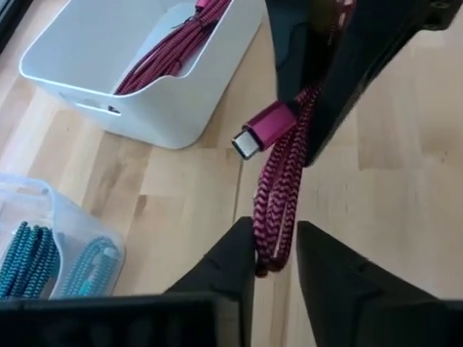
Question: from the fingertips, is the white plastic bin @ [79, 58] under 10 cm away
Write 1 for yes and 0 for no.
Answer: 0

